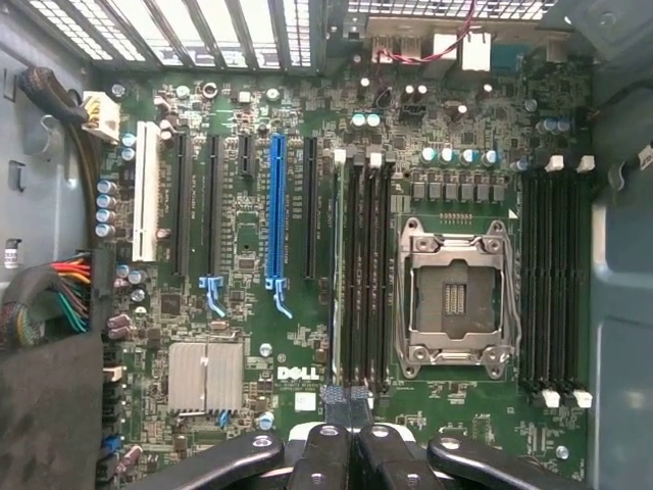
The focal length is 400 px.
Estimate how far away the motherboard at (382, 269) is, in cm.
25.7
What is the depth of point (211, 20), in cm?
20.6
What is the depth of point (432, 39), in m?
0.243
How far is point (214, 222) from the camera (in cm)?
25.3
